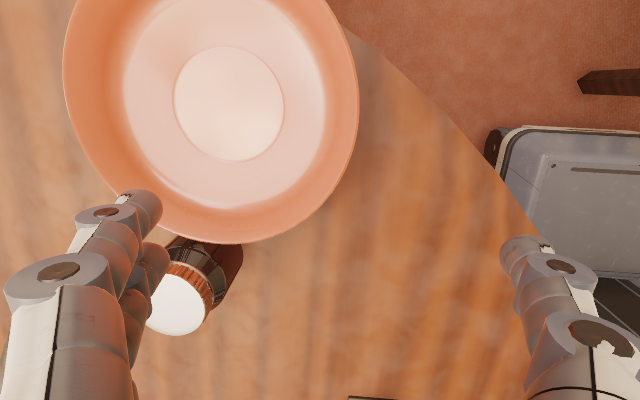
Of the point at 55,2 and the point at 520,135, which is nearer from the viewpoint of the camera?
the point at 55,2

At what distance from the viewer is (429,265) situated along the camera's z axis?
327 mm

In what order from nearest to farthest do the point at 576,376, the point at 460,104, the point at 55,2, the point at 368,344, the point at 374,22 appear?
the point at 576,376
the point at 55,2
the point at 368,344
the point at 374,22
the point at 460,104

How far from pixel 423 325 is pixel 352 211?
0.15 m

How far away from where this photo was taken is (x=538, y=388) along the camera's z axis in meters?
0.06

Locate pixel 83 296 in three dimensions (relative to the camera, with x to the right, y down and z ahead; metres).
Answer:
(-0.045, 0.018, 0.062)

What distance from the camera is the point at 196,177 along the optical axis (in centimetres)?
29.6

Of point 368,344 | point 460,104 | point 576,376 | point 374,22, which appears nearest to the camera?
point 576,376

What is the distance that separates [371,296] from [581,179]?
0.77 meters

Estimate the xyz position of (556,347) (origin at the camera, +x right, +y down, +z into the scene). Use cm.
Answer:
(5.1, 3.2, 7.0)

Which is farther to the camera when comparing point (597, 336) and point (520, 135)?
point (520, 135)

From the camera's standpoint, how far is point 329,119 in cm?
26.5

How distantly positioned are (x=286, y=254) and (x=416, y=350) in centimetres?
18.5

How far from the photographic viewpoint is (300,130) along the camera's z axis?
27.7 centimetres

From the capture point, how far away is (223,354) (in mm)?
384

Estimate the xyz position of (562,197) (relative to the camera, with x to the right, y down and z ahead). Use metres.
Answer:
(0.617, -0.006, 0.825)

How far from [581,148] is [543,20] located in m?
0.40

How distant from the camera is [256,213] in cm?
29.1

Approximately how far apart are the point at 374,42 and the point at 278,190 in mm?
840

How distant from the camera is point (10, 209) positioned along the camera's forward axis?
0.34 meters

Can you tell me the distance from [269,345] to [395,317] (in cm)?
14.8

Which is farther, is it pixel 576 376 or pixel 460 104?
pixel 460 104

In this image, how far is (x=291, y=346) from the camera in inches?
14.69
